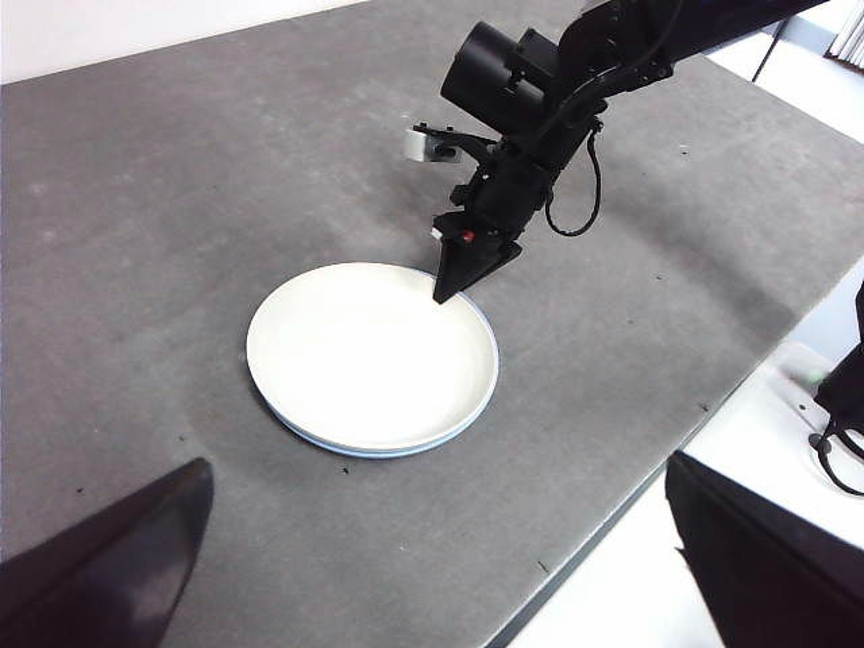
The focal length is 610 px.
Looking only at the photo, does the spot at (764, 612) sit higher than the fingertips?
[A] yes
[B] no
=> [B]
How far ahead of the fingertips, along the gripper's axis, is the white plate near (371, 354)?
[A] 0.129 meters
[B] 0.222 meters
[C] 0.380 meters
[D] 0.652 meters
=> [C]
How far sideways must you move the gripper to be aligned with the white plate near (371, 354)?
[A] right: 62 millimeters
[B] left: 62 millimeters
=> [B]
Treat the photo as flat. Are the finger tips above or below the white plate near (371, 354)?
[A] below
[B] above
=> [A]
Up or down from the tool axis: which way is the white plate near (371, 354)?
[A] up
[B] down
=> [B]
